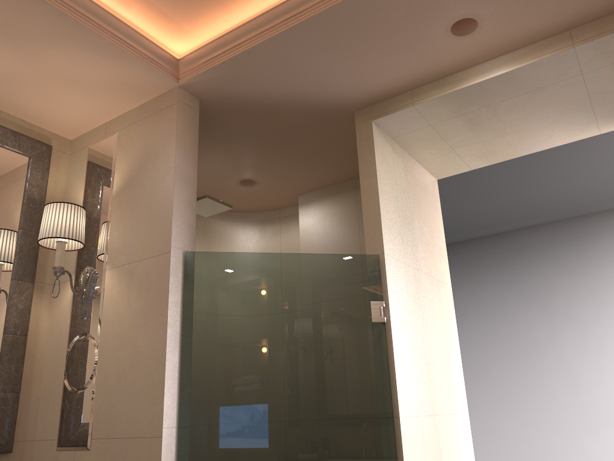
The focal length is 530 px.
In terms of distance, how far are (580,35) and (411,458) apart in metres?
1.68

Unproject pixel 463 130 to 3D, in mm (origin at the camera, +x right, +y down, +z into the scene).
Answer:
(736, -469, 2497)

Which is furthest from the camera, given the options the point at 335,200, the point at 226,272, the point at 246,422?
the point at 226,272

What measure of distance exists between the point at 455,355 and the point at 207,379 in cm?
310

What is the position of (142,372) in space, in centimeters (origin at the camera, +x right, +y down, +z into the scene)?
(-58, 50, 189)

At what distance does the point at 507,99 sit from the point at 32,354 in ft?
7.42

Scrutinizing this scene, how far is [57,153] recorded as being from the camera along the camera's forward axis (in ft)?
8.24

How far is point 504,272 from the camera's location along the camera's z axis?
4594 millimetres

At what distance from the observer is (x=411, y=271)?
2378 mm

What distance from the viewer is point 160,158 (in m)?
2.15

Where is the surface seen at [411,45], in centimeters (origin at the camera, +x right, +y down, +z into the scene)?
(40, -70, 203)

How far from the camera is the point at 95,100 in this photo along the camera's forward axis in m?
2.28

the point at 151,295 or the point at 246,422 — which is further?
the point at 246,422

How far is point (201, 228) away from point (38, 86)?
1.40 metres

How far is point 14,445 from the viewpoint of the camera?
207 centimetres

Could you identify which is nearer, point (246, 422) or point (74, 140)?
point (74, 140)

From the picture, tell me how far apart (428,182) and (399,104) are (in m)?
0.67

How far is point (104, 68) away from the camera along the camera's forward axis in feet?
6.82

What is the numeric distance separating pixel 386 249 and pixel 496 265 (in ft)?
9.16

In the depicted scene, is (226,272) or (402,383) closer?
(402,383)

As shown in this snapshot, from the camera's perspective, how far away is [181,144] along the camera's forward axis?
2.14 meters

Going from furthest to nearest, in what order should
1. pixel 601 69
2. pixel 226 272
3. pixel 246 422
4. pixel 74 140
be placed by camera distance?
pixel 226 272 → pixel 246 422 → pixel 74 140 → pixel 601 69

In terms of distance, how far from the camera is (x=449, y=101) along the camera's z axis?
7.41ft
